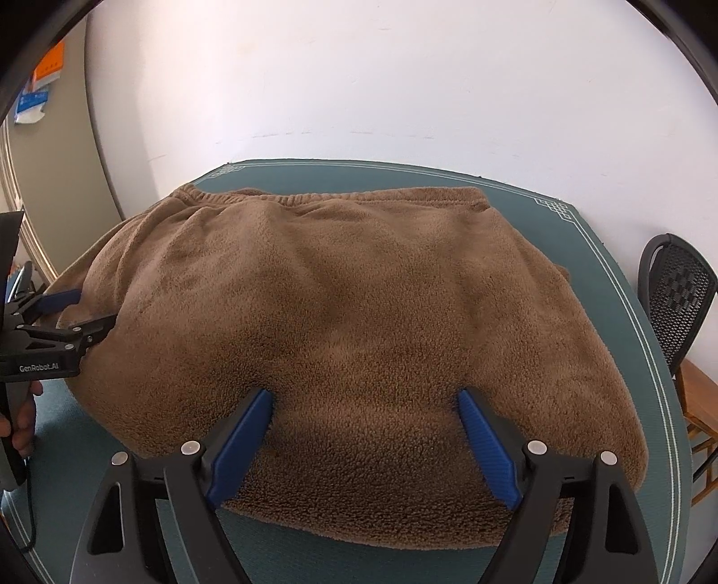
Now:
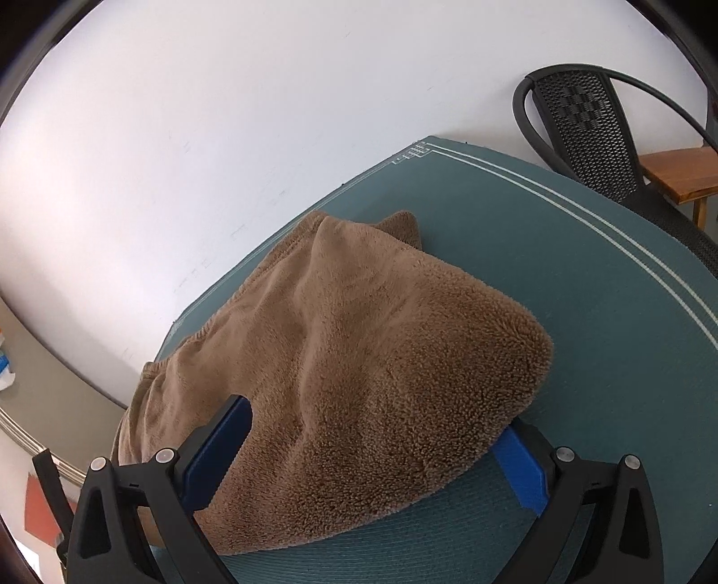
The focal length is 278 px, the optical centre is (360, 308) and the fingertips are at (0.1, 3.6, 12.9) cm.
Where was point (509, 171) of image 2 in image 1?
[627, 300]
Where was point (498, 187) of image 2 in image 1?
[616, 307]
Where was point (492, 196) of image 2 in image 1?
[610, 312]
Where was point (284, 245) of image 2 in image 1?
[439, 195]
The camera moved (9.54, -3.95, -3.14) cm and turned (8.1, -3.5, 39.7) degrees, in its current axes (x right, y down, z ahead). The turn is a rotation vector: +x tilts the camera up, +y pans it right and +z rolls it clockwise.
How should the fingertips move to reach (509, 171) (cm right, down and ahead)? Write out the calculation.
In image 1: (627, 300)
Lens distortion: too large to triangulate
Depth ≈ 23.6 cm
Right of the camera ≈ 15.7 cm
Down from the camera ≈ -14.4 cm
Offset = (right, down, depth) − fingertips = (15.7, -14.4, 23.6) − (0.1, 3.6, 12.9) = (15.6, -18.0, 10.7) cm
If I closed now, would that point be between the fingertips? no
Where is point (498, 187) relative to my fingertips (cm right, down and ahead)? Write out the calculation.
In image 1: (616, 307)
Lens distortion: too large to triangulate
Depth ≈ 22.9 cm
Right of the camera ≈ 13.5 cm
Down from the camera ≈ -11.9 cm
Offset = (right, down, depth) − fingertips = (13.5, -11.9, 22.9) − (0.1, 3.6, 12.9) = (13.4, -15.5, 10.0) cm
If I closed now, would that point be between the fingertips? no
